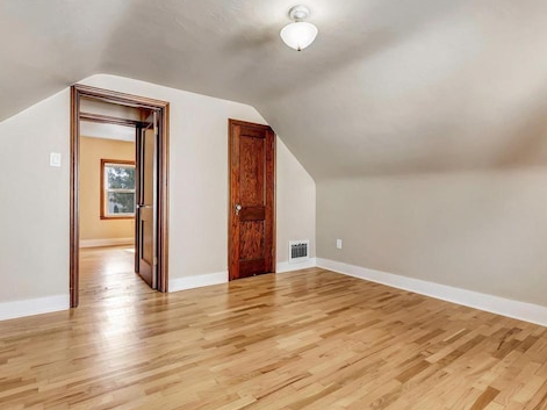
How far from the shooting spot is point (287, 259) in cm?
446

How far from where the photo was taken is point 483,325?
256 centimetres

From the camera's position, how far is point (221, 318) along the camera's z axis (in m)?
2.69

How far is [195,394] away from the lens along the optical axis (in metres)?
1.65

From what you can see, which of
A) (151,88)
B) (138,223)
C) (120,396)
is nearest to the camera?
(120,396)

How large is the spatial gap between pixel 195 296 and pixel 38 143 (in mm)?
2017

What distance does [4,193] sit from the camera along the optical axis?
265 centimetres

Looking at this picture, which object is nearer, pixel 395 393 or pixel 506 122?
pixel 395 393

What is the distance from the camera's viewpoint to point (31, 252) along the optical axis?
276cm

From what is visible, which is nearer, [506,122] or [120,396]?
[120,396]

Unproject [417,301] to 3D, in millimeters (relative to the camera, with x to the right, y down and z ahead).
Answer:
(1487, 995, 3174)

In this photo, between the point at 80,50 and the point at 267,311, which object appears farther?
the point at 267,311

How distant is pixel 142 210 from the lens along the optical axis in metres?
4.04

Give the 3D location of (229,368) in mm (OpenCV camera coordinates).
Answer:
(-266, 1002, 1902)

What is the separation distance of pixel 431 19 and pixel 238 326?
2.56 m

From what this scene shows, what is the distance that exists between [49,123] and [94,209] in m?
4.71

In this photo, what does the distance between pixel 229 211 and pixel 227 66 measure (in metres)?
1.71

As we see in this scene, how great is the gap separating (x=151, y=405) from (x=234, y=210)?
8.27 ft

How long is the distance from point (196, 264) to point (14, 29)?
261cm

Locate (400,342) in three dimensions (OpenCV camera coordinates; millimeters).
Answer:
(931, 1006, 2260)

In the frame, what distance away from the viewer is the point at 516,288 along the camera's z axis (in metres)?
2.74

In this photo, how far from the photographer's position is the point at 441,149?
2958 mm

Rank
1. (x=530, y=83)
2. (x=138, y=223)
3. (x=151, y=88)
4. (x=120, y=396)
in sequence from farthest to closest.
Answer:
(x=138, y=223)
(x=151, y=88)
(x=530, y=83)
(x=120, y=396)
